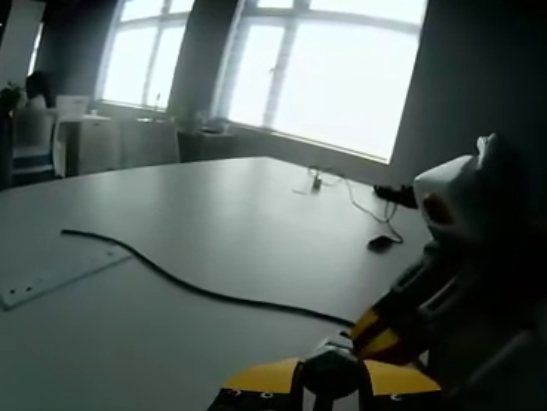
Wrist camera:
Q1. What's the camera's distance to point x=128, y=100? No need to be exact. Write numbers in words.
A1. Three hundred ninety-six centimetres

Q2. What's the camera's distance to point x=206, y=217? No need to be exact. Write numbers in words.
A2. Eighty-seven centimetres

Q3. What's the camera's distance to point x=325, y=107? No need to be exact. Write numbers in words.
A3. Two hundred sixty-two centimetres

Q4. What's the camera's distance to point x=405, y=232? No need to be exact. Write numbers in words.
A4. One hundred ten centimetres

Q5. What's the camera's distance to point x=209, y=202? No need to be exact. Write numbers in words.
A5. One hundred one centimetres

